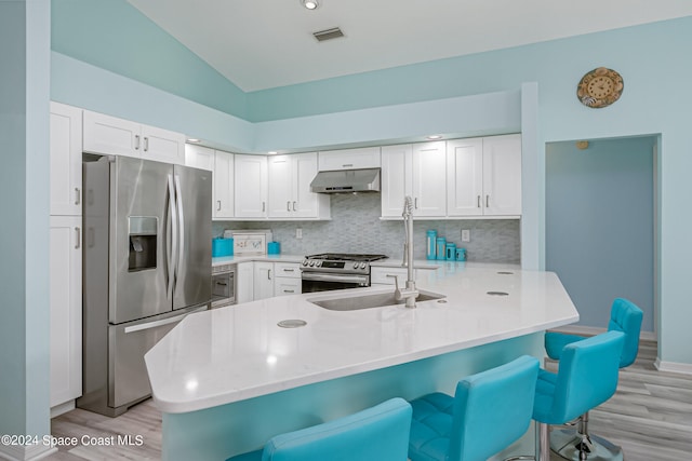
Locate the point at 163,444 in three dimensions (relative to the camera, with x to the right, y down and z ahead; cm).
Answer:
(-55, 64, 123)

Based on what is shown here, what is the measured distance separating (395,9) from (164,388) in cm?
390

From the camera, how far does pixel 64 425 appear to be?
2.77 m

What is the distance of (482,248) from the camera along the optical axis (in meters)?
4.54

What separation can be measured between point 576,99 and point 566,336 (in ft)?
8.47

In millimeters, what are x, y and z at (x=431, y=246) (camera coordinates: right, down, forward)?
(978, 184, 4664)

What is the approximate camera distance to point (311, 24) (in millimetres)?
4164

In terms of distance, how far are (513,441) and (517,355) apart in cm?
71

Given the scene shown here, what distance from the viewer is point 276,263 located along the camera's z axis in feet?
15.5

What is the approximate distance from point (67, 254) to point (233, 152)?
2.42 metres

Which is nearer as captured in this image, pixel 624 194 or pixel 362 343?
pixel 362 343

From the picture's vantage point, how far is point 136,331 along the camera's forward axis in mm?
3055

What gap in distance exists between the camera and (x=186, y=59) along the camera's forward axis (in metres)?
4.68

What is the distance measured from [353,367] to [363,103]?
4.26 meters

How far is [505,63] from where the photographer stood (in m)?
4.32

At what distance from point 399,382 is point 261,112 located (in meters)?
4.70

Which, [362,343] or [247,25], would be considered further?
[247,25]

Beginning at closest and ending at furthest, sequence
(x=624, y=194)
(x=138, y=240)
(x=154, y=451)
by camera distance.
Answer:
(x=154, y=451)
(x=138, y=240)
(x=624, y=194)

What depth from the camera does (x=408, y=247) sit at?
82.2 inches

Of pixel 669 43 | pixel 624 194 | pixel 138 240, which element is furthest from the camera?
pixel 624 194

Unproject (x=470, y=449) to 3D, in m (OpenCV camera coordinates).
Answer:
(0.36, 0.64, 1.19)

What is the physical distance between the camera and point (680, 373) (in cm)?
370

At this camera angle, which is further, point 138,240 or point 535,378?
point 138,240
